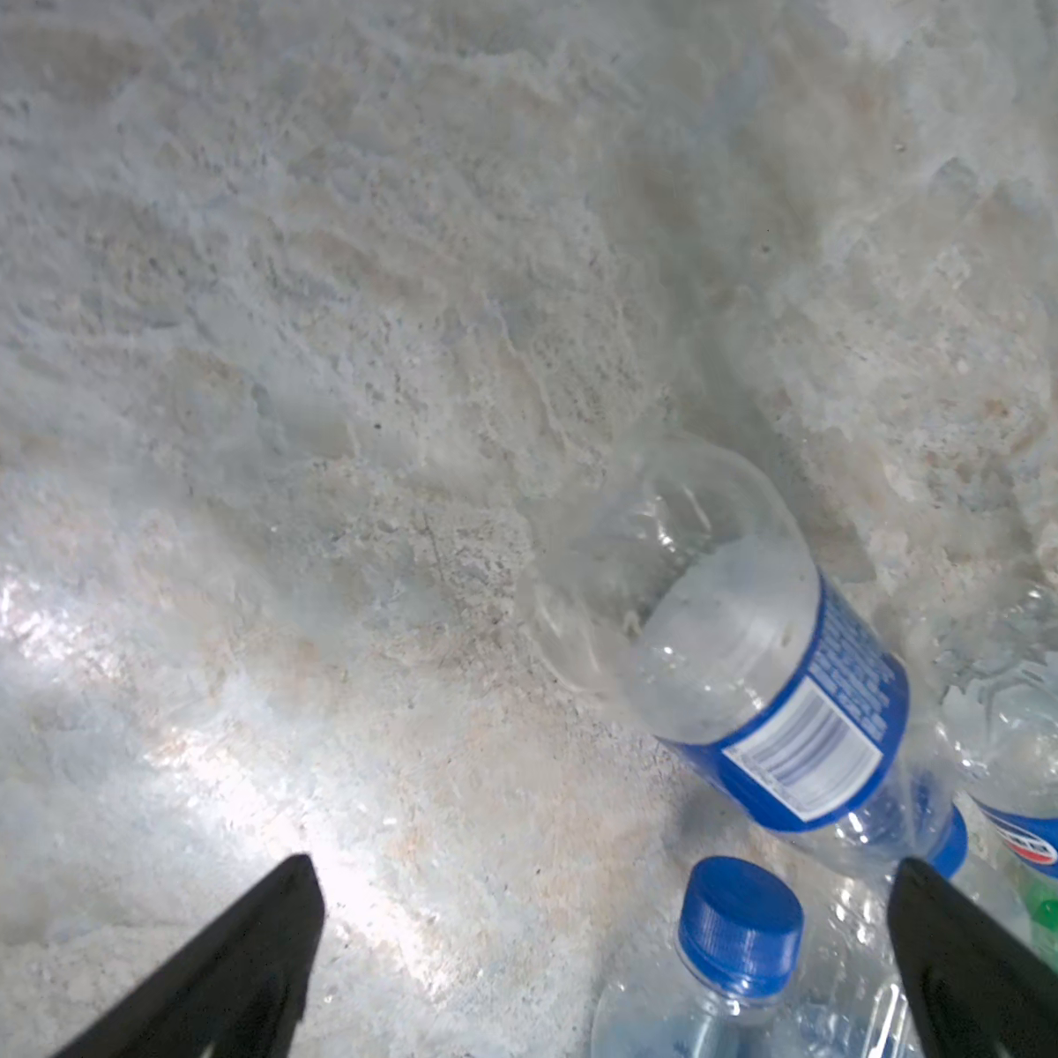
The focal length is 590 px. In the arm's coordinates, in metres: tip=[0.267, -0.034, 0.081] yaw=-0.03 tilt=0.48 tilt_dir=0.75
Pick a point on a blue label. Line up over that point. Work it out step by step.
Blue label: at (801, 765)
Where the gripper would land: (500, 705)
Offset right in the picture ≈ 0.056 m
Offset up in the picture ≈ 0.001 m
Picture right, in the arm's axes = (cos(yaw), sin(yaw)) = (cos(-0.03), sin(-0.03)) = (1.000, -0.030)
Picture up, in the arm's axes = (-sin(yaw), cos(yaw)) = (0.030, 1.000)
Move = offset right · picture right + offset up · picture up = 0.056 · (1.000, -0.030) + 0.001 · (0.030, 1.000) = (0.056, -0.001) m
New position = tip + move = (0.267, -0.034) + (0.056, -0.001) = (0.323, -0.035) m
Distance to move = √(0.056² + (-0.001)²) = 0.056 m
Lined up before the move (within 0.02 m)? 0.056 ≥ 0.02, so no
